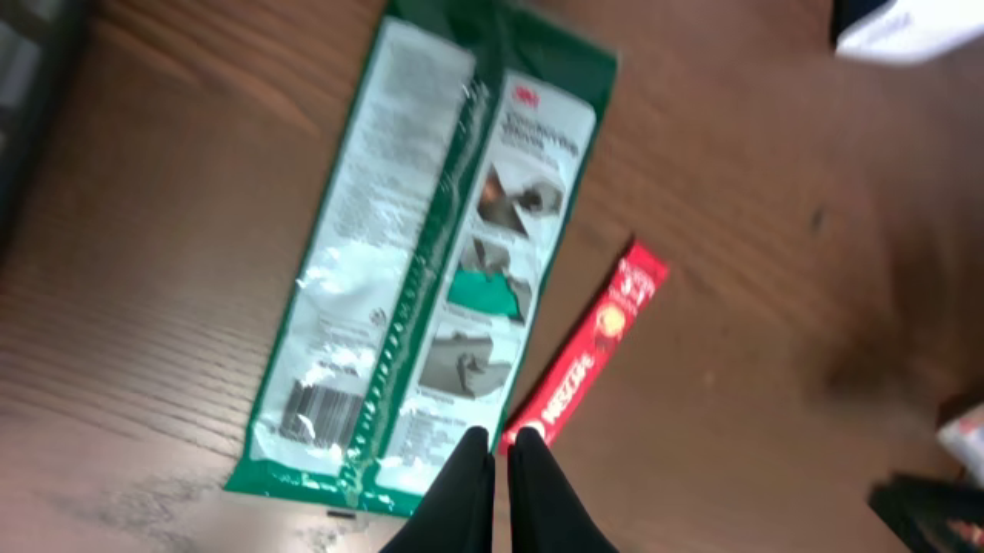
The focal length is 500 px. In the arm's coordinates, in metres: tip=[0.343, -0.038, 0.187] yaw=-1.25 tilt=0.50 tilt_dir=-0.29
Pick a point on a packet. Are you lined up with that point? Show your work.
Packet: pixel (480, 105)
Spot straight below the gripper: (391, 322)
Error right in the picture ≈ 0.048 m
Error up in the picture ≈ 0.118 m
Picture right, in the arm's axes = (cos(yaw), sin(yaw)) = (cos(-1.25), sin(-1.25)) = (0.315, -0.949)
Picture up, in the arm's axes = (-sin(yaw), cos(yaw)) = (0.949, 0.315)
Move = error right × picture right + error up × picture up = 0.048 × (0.315, -0.949) + 0.118 × (0.949, 0.315) = (0.127, -0.008) m
Goal = tip + move = (0.343, -0.038) + (0.127, -0.008) = (0.470, -0.046) m
Length of the move = √(0.127² + (-0.008)²) = 0.127 m
Lined up (within 0.02 m)? 0.127 ≥ 0.02, so no
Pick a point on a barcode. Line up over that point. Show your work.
Barcode: pixel (323, 407)
Spot straight below the gripper: (391, 322)
Error right in the picture ≈ -0.035 m
Error up in the picture ≈ -0.044 m
Picture right, in the arm's axes = (cos(yaw), sin(yaw)) = (cos(-1.25), sin(-1.25)) = (0.315, -0.949)
Picture up, in the arm's axes = (-sin(yaw), cos(yaw)) = (0.949, 0.315)
Move = error right × picture right + error up × picture up = -0.035 × (0.315, -0.949) + (-0.044) × (0.949, 0.315) = (-0.053, 0.019) m
Goal = tip + move = (0.343, -0.038) + (-0.053, 0.019) = (0.290, -0.019) m
Length of the move = √((-0.053)² + 0.019²) = 0.056 m
Already lined up (within 0.02 m)? 0.056 ≥ 0.02, so no
